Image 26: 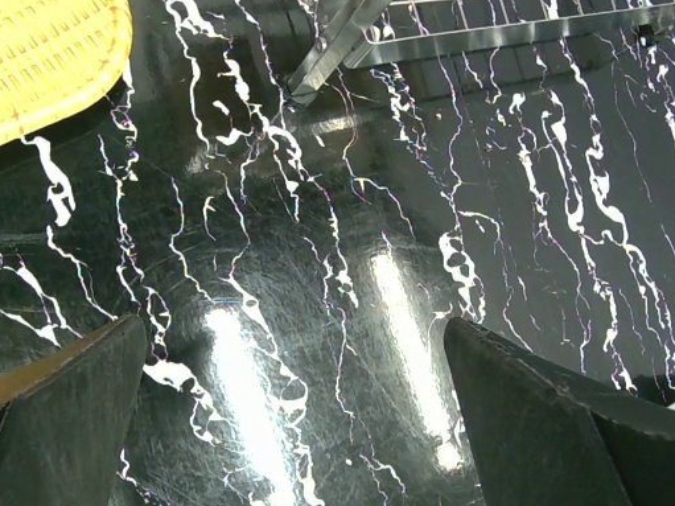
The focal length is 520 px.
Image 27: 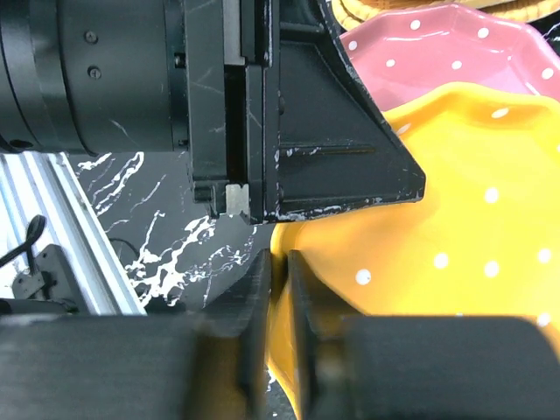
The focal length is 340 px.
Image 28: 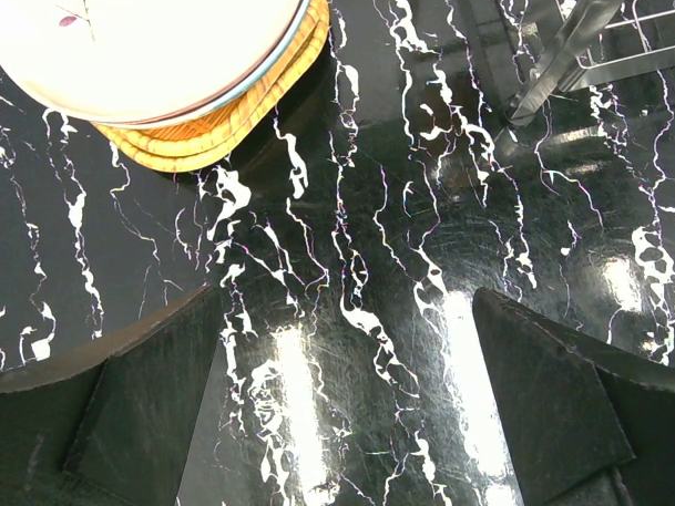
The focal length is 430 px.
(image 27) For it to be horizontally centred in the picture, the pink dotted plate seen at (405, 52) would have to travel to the left.
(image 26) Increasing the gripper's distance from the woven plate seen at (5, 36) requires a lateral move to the right.
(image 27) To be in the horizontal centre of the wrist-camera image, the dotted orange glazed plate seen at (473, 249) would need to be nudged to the left.
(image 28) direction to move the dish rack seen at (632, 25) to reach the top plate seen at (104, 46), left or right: left
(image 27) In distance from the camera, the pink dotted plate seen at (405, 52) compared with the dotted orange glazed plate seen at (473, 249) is farther.
